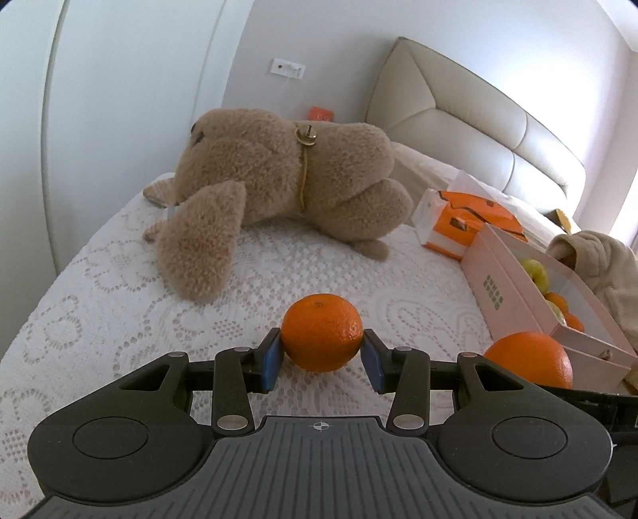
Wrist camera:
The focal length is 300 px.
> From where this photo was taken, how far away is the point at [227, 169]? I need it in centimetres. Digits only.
20.4
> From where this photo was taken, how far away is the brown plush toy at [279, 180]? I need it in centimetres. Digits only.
22.3
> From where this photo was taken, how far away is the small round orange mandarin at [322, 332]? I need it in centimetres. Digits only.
12.6
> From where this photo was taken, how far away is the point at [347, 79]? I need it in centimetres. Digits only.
131.4
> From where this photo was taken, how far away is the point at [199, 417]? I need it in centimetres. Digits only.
11.0
